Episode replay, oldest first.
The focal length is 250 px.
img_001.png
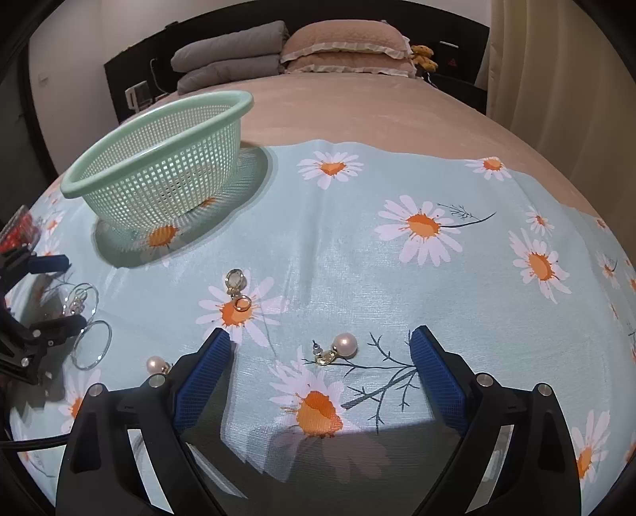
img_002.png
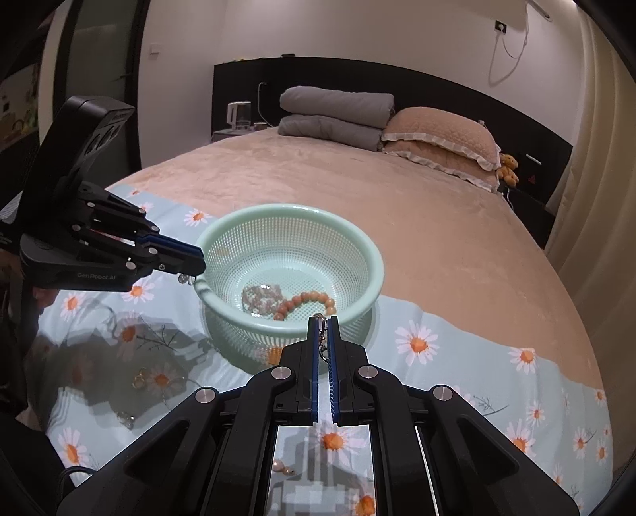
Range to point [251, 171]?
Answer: 67.6 centimeters
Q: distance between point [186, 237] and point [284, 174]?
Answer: 37.9 centimeters
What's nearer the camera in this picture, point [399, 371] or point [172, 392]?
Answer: point [172, 392]
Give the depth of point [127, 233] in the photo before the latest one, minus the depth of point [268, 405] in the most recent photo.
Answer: 11.4 centimeters
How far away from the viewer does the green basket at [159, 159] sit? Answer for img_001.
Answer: 11.9 centimeters
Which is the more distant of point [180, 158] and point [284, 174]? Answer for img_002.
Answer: point [180, 158]
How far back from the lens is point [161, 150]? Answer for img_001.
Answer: 11.6 centimeters
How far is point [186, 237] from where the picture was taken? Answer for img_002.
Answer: 37.4 centimeters
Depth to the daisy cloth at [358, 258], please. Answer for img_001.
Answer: 14.6 centimeters
